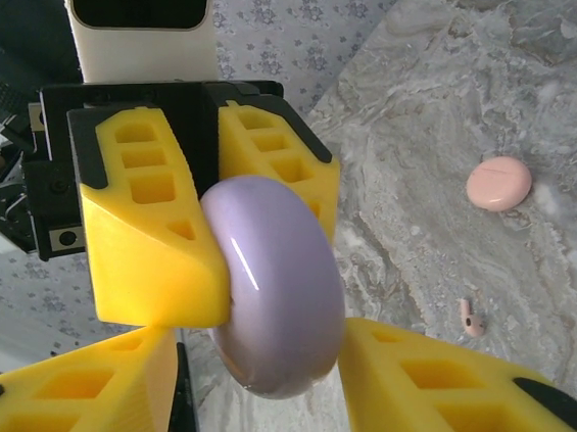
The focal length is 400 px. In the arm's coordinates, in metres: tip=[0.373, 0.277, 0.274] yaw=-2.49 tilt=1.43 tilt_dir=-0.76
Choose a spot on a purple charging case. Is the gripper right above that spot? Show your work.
Purple charging case: at (271, 284)
Spot straight below the gripper: (256, 338)
Offset right in the picture ≈ 0.022 m
Offset up in the picture ≈ -0.007 m (as if seen from straight overhead; perspective puts the point's pixel above the landing spot)
Picture right, in the arm's axes = (cos(yaw), sin(yaw)) = (cos(-2.49), sin(-2.49)) = (-0.795, -0.606)
Picture up, in the arm's axes = (-sin(yaw), cos(yaw)) = (0.606, -0.795)
Move = offset right × picture right + offset up × picture up = 0.022 × (-0.795, -0.606) + (-0.007) × (0.606, -0.795) = (-0.022, -0.008) m
Target = tip + move = (0.373, 0.277) + (-0.022, -0.008) = (0.351, 0.269) m
Distance to move = √((-0.022)² + (-0.008)²) = 0.023 m
Lined up (within 0.02 m)? 0.023 ≥ 0.02, so no
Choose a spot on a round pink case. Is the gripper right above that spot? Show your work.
Round pink case: at (498, 183)
Spot straight below the gripper: (256, 338)
Offset right in the picture ≈ 0.055 m
Offset up in the picture ≈ 0.209 m
Picture right, in the arm's axes = (cos(yaw), sin(yaw)) = (cos(-2.49), sin(-2.49)) = (-0.795, -0.606)
Picture up, in the arm's axes = (-sin(yaw), cos(yaw)) = (0.606, -0.795)
Move = offset right × picture right + offset up × picture up = 0.055 × (-0.795, -0.606) + 0.209 × (0.606, -0.795) = (0.083, -0.199) m
Target = tip + move = (0.373, 0.277) + (0.083, -0.199) = (0.456, 0.078) m
Distance to move = √(0.083² + (-0.199)²) = 0.216 m
Lined up (within 0.02 m)? 0.216 ≥ 0.02, so no
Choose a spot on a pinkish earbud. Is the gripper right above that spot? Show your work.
Pinkish earbud: at (472, 318)
Spot straight below the gripper: (256, 338)
Offset right in the picture ≈ -0.017 m (as if seen from straight overhead; perspective puts the point's pixel right of the landing spot)
Offset up in the picture ≈ 0.124 m
Picture right, in the arm's axes = (cos(yaw), sin(yaw)) = (cos(-2.49), sin(-2.49)) = (-0.795, -0.606)
Picture up, in the arm's axes = (-sin(yaw), cos(yaw)) = (0.606, -0.795)
Move = offset right × picture right + offset up × picture up = -0.017 × (-0.795, -0.606) + 0.124 × (0.606, -0.795) = (0.089, -0.088) m
Target = tip + move = (0.373, 0.277) + (0.089, -0.088) = (0.462, 0.189) m
Distance to move = √(0.089² + (-0.088)²) = 0.125 m
Lined up (within 0.02 m)? 0.125 ≥ 0.02, so no
